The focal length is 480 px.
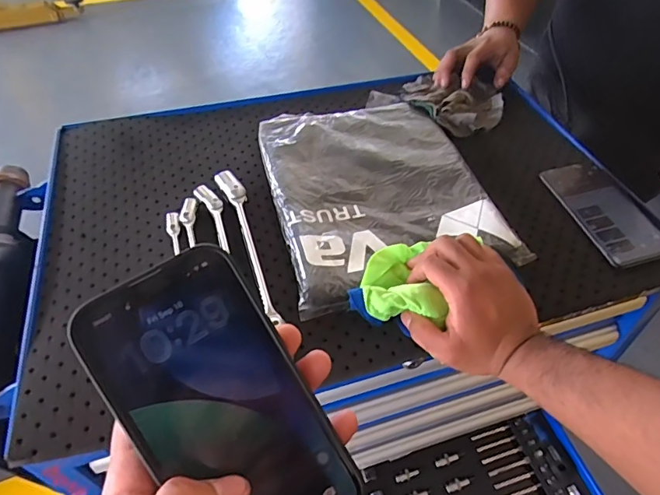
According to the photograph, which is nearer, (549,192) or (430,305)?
(430,305)

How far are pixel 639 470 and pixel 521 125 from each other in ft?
1.684

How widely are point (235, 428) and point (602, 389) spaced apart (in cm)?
25.9

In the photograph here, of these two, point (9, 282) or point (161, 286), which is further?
point (9, 282)

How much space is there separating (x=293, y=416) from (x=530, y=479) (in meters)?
0.661

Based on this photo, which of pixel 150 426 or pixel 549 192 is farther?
pixel 549 192

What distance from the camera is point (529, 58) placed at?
1.015 m

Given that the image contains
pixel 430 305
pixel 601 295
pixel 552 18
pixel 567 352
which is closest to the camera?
pixel 567 352

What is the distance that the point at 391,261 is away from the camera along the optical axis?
481mm

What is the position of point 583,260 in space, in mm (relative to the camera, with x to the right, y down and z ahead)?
(277, 14, 504)

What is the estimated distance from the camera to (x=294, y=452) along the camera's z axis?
0.228m

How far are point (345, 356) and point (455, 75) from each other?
49.3cm

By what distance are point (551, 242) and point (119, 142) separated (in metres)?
0.561

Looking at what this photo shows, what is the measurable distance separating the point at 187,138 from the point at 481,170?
0.399m

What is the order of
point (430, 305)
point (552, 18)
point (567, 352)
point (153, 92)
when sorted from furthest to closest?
point (153, 92) > point (552, 18) > point (430, 305) > point (567, 352)

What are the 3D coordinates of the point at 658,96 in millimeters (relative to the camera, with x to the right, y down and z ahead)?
(641, -295, 890)

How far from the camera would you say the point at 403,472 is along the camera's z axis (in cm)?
73.7

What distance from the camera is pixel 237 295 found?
22.9 cm

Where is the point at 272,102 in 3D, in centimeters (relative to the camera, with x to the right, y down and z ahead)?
(-8.6, -21.9, 73.0)

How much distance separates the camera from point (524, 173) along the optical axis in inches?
23.92

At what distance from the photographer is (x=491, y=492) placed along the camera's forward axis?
2.352ft

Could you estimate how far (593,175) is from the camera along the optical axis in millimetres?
575

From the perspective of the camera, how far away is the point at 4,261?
56.8 cm
